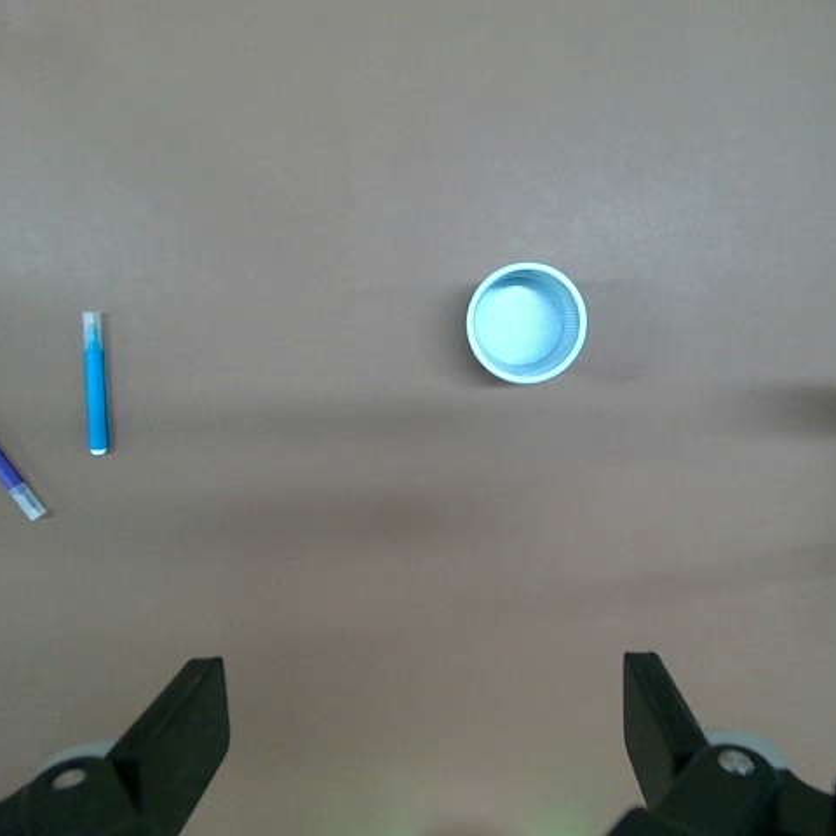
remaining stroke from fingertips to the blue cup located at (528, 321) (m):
0.434
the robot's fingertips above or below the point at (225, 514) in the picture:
below
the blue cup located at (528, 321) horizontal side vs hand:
right
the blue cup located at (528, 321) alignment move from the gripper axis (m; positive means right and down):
(0.065, -0.096)
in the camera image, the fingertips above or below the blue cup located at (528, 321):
below
